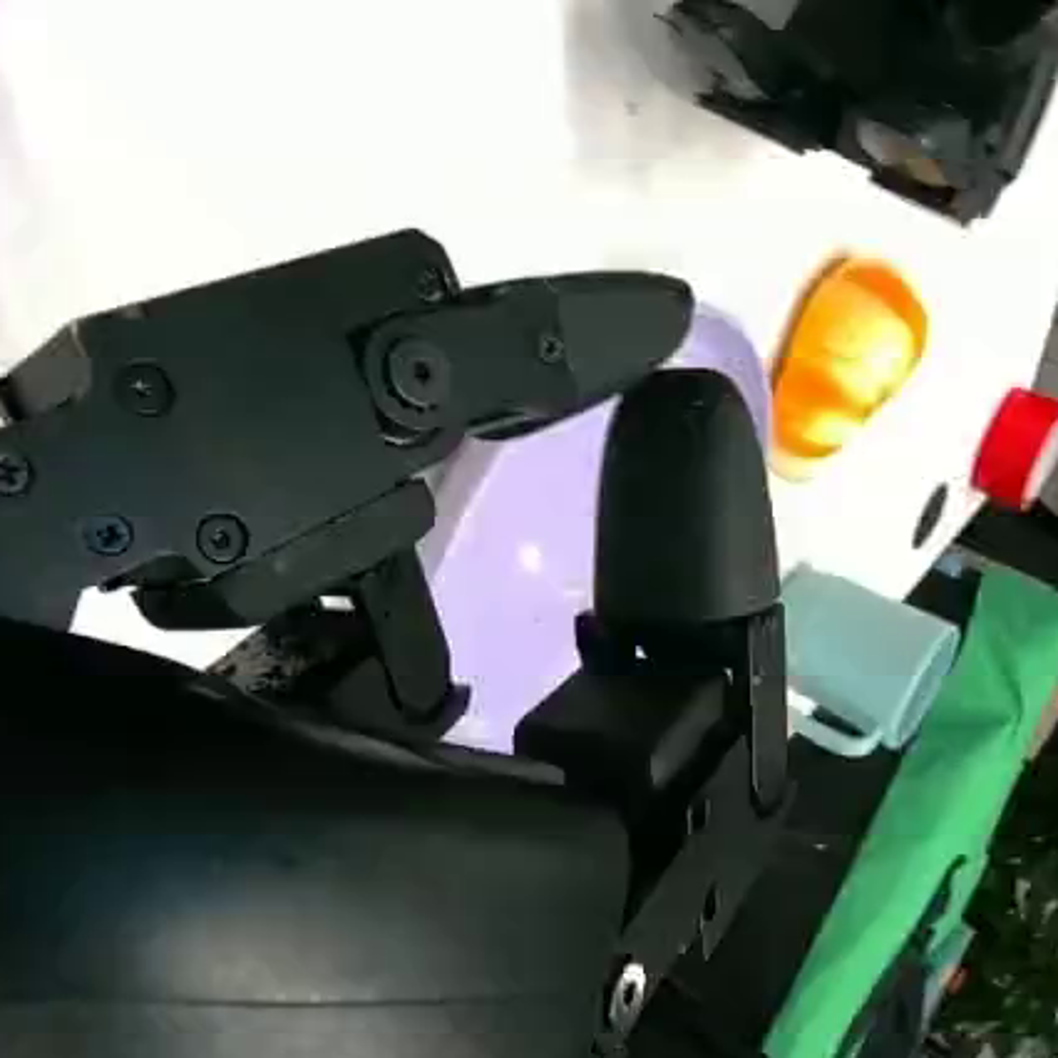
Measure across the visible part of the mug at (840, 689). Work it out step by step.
Real span ≈ 9.2 cm
Edges: (818, 744), (878, 597)
Span in the image = √((878 - 818)² + (744 - 597)²) = 159 px
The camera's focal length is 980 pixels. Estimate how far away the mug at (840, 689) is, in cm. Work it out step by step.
Distance = focal length × real span / span in the image = 980 × 9.2 / 159 = 56.7 cm
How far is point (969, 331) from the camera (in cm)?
64.5
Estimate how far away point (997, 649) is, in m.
1.140
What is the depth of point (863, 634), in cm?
53.5
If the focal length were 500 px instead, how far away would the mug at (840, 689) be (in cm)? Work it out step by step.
Distance = focal length × real span / span in the image = 500 × 9.2 / 159 = 28.9 cm
